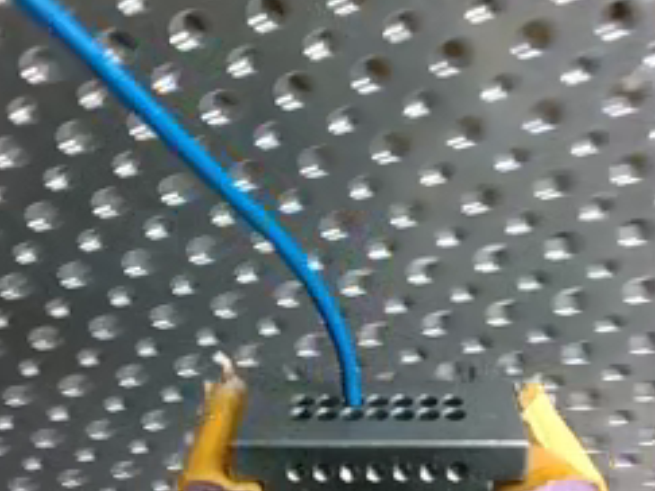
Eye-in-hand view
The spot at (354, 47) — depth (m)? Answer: roughly 0.204 m
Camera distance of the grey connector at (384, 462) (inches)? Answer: roughly 4.7 in
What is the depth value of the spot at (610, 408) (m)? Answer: roughly 0.259 m
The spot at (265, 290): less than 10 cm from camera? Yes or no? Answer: no
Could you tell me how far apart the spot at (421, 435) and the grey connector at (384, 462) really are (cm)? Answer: roughly 0.7 cm
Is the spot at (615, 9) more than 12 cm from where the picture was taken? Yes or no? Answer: yes
